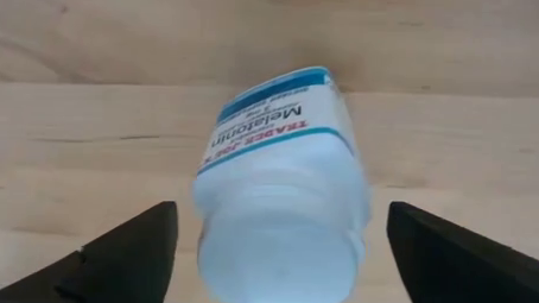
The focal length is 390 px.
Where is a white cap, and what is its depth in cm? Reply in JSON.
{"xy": [279, 247], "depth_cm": 8.5}
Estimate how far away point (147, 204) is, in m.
0.201
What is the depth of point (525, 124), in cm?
15.3
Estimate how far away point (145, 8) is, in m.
0.148
